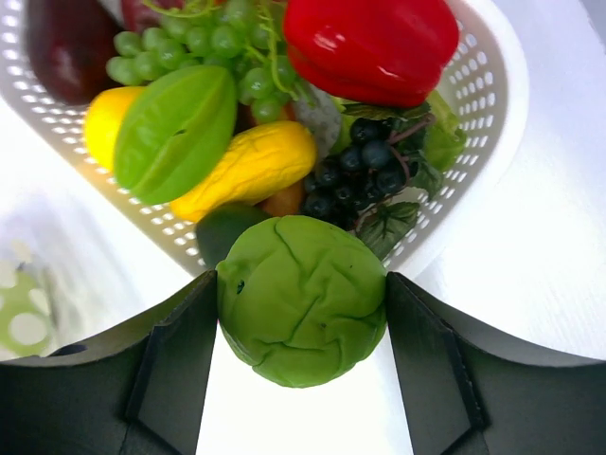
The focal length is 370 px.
Prompt: A horizontal scan of the image sees the round green cabbage-like toy before the green starfruit. At which edge, right or left, does the scan finish?
Response: Left

Prompt: In this photo, which way should my eyes move to go from the green starfruit to the round green cabbage-like toy, left or right?
Response: Right

